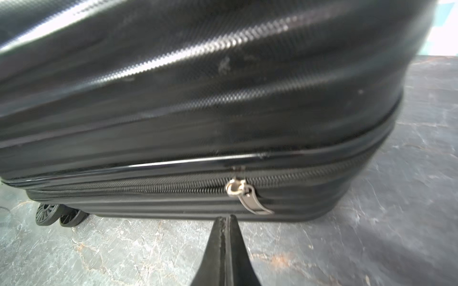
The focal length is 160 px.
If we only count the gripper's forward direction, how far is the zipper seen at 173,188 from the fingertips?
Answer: roughly 0.019 m
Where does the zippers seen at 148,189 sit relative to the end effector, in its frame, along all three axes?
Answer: 0.056 m left, then 0.007 m up, then 0.024 m forward
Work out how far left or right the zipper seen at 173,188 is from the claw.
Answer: 0.035 m left
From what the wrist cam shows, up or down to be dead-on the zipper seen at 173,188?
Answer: up
